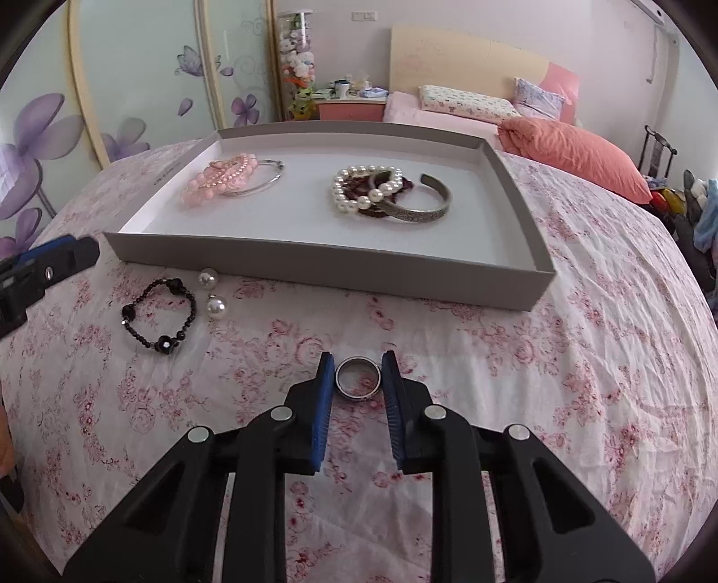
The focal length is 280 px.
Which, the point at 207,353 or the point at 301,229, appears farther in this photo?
the point at 301,229

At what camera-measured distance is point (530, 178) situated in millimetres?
258

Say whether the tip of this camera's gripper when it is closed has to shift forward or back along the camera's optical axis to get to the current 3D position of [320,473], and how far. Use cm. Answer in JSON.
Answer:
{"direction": "back", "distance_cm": 3.4}

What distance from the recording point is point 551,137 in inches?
28.75

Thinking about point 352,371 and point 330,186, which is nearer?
point 352,371

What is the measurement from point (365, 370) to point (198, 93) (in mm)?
1565

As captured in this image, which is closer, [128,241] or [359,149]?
[128,241]

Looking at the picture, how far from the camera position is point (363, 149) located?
10.58 inches

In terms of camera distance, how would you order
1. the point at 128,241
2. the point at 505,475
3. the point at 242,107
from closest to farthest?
the point at 505,475
the point at 128,241
the point at 242,107

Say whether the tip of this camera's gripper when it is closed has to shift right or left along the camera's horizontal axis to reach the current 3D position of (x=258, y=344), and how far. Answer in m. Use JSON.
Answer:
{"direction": "left", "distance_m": 0.052}

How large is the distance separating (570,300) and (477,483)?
15.8 centimetres

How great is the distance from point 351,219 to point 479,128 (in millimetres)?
1436

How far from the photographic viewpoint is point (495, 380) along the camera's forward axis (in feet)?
0.391

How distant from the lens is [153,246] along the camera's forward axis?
149mm

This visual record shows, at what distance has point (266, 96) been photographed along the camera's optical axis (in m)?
1.578

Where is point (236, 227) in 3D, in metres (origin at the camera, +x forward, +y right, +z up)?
(0.192, -0.093, 0.048)

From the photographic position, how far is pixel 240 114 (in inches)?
53.50

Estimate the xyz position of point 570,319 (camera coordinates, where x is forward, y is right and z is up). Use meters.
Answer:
(0.138, 0.135, -0.019)

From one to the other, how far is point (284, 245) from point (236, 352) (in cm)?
6.0

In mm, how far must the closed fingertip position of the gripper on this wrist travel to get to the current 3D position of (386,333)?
22

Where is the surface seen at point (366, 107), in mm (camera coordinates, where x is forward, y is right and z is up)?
(1508, 52, 1184)

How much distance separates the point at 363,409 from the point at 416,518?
55 mm

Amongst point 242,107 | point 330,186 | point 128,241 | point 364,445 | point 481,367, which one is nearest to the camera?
point 364,445

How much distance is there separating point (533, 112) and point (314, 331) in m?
2.099

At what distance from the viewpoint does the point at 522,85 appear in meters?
1.259

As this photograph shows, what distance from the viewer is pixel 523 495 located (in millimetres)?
43

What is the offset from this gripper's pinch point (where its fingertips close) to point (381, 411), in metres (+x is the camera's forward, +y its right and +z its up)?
(-0.016, 0.009, -0.016)
